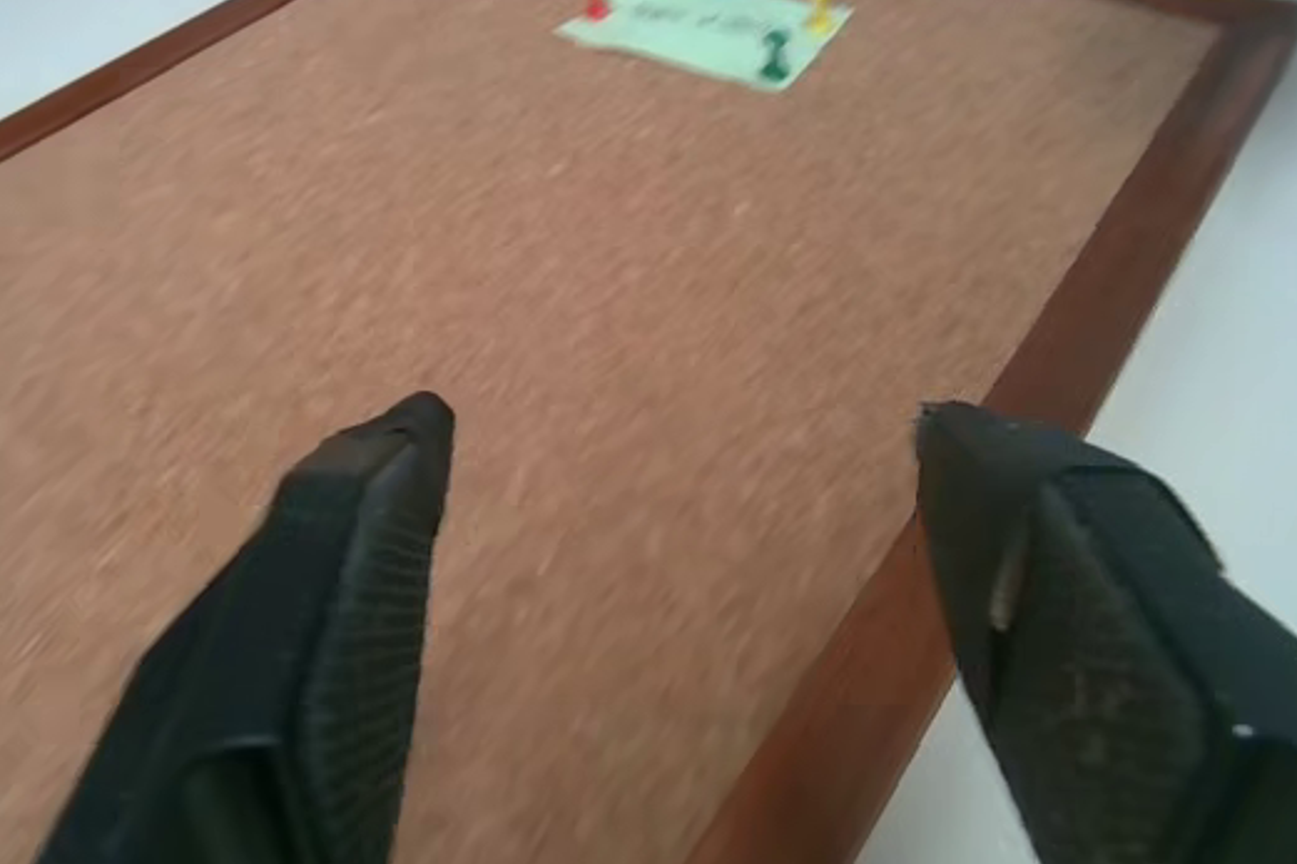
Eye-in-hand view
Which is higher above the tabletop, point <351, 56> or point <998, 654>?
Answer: Point <998, 654>
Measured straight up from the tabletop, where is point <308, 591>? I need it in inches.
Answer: 3.6 inches
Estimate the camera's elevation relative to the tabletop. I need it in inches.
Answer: 5.9 inches
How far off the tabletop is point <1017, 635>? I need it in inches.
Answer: 3.0 inches
